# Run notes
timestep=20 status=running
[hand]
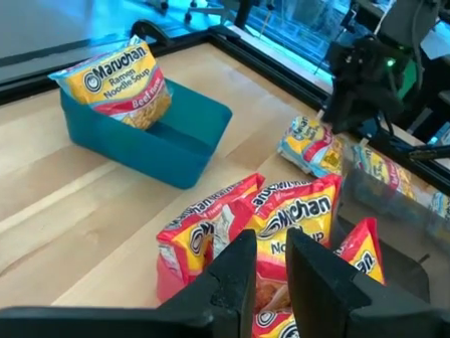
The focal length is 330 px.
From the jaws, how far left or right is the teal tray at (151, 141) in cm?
10.9 centimetres to the left.
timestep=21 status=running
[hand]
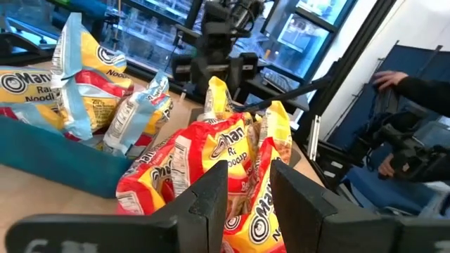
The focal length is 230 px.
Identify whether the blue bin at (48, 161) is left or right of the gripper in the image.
Left.
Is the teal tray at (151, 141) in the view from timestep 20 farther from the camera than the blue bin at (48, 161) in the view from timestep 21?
Yes.
